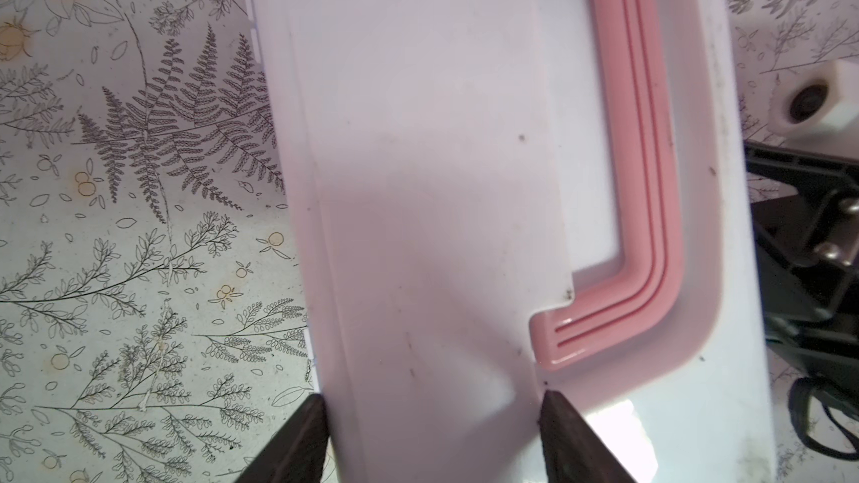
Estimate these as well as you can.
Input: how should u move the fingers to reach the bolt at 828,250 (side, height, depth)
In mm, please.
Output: 138 millimetres right, then 26 millimetres up, then 36 millimetres forward
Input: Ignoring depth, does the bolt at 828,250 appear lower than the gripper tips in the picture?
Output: no
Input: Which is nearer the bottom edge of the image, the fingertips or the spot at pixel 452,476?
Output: the spot at pixel 452,476
